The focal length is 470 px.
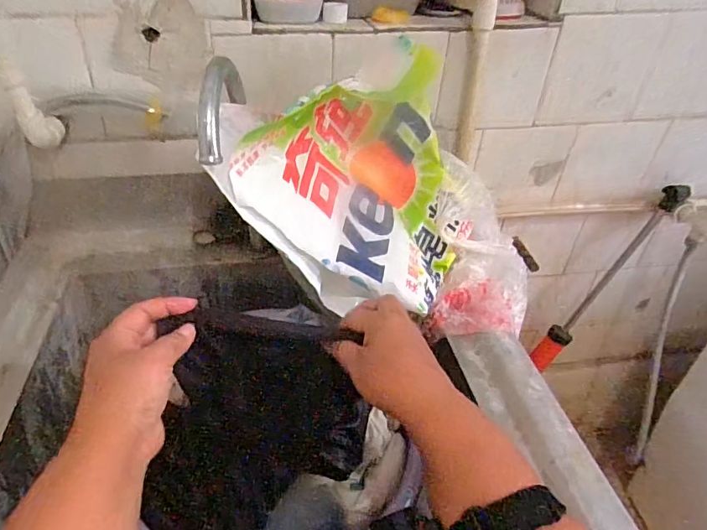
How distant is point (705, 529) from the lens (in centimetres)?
93.0

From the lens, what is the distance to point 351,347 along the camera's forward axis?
405mm

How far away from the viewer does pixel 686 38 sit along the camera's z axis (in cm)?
66.4

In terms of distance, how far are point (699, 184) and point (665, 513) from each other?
670mm

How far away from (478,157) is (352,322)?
410mm

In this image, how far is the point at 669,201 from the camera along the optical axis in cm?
76.4

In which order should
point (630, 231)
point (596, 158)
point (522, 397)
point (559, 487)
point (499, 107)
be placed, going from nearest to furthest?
point (559, 487)
point (522, 397)
point (499, 107)
point (596, 158)
point (630, 231)

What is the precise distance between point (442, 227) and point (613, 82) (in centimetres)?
35.3

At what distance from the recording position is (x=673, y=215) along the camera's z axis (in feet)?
2.590

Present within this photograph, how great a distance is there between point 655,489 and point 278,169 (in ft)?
3.421

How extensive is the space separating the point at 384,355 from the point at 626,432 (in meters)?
0.971

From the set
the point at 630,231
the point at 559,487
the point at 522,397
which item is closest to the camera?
the point at 559,487

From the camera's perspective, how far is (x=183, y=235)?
637mm

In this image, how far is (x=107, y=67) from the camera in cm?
56.2

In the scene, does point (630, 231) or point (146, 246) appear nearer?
point (146, 246)

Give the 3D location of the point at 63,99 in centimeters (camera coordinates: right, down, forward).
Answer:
(-36.0, -20.5, 56.4)

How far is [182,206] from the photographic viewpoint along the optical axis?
63.1 cm

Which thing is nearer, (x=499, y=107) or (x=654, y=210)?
(x=499, y=107)

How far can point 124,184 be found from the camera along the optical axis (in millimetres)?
618

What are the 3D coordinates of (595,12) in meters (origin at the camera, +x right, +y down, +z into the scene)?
(0.304, -0.320, 0.623)

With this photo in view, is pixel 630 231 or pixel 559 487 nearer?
pixel 559 487

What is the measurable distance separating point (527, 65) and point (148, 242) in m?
0.569

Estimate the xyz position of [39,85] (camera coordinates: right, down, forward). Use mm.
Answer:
(-378, -215, 545)
